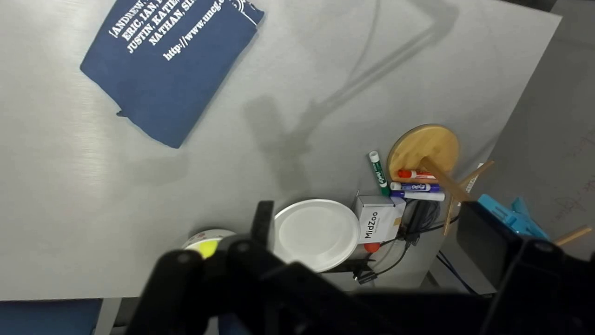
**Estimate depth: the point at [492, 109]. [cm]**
72.0cm

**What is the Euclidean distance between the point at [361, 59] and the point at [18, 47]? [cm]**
53.5cm

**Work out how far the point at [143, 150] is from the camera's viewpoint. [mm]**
620mm

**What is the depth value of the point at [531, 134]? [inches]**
55.0in

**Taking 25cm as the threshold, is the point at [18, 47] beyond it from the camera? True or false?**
true

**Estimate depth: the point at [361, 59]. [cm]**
61.0cm

